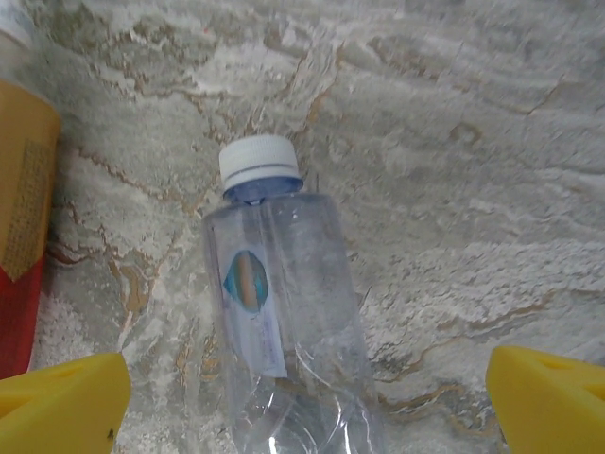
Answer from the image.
What distance separates the tall orange-red bottle located at (24, 189) from the camera?
1) 0.43 metres
2) 0.25 metres
3) 0.15 metres
4) 0.09 metres
-> 3
what in-plane offset gets the end effector aligned with the tall orange-red bottle located at (24, 189) in the wrist cam view
1) left by 0.12 metres, down by 0.02 metres
2) right by 0.12 metres, up by 0.02 metres
3) right by 0.12 metres, down by 0.02 metres
4) left by 0.12 metres, up by 0.02 metres
-> 4
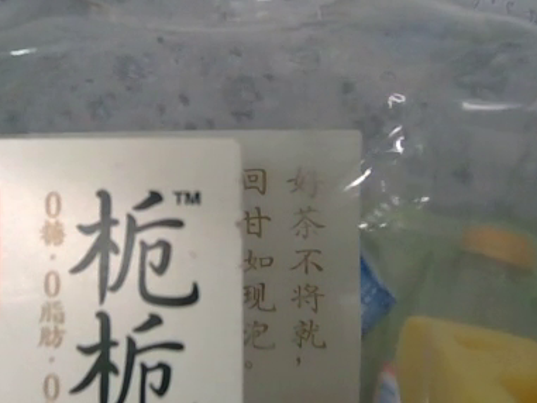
What distance separates the bottle located at (203, 231) from the camera?
1) 0.05 metres
2) 0.03 metres
-> 1
what in-plane offset gets the end effector aligned with the bottle located at (203, 231) in the wrist cam view
1) left by 0.00 metres, down by 0.05 metres
2) left by 0.00 metres, up by 0.05 metres
-> 2
